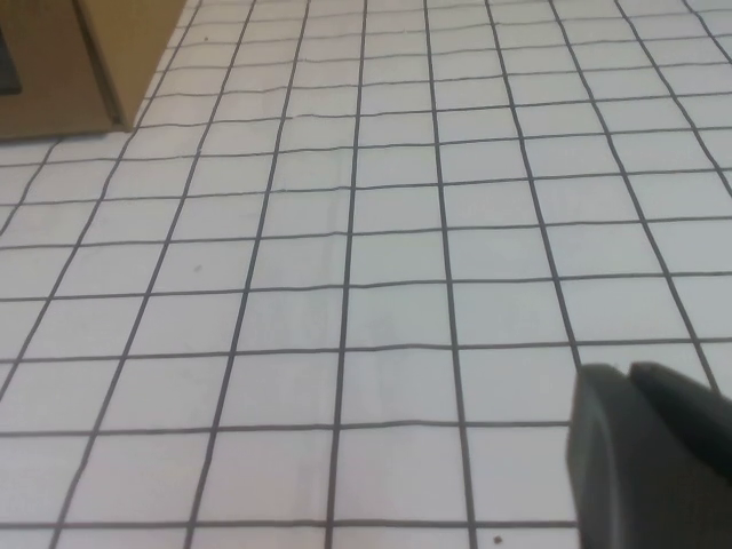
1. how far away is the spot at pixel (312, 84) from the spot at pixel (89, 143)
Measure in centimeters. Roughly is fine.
15
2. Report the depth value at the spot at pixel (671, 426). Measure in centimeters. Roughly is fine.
9
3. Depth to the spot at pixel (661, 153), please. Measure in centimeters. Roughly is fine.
37
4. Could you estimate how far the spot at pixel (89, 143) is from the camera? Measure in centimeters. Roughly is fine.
44
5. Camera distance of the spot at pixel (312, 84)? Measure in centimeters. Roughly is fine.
47
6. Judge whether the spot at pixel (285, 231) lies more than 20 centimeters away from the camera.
Yes.
